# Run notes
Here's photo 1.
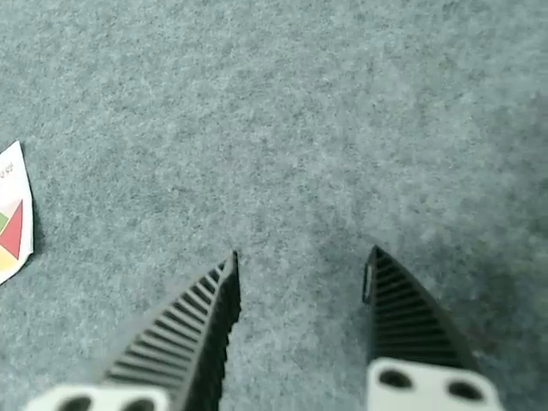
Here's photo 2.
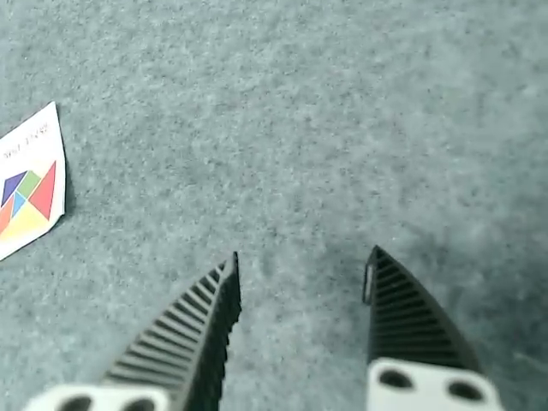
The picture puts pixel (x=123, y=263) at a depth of 21.0 centimeters.
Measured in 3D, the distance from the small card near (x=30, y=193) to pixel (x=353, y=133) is 20.8 centimeters.
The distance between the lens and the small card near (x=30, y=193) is 25.2 centimeters.
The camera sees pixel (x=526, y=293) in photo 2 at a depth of 13.9 centimeters.
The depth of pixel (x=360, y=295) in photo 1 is 16.0 centimeters.
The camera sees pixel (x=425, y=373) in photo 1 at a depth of 7.5 centimeters.
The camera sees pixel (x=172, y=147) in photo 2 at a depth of 22.5 centimeters.
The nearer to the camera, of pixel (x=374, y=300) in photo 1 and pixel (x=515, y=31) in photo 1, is pixel (x=374, y=300) in photo 1.
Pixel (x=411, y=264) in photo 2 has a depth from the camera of 15.6 centimeters.
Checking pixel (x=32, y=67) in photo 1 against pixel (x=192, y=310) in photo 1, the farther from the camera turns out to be pixel (x=32, y=67) in photo 1.
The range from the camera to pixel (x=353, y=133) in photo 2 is 18.5 centimeters.
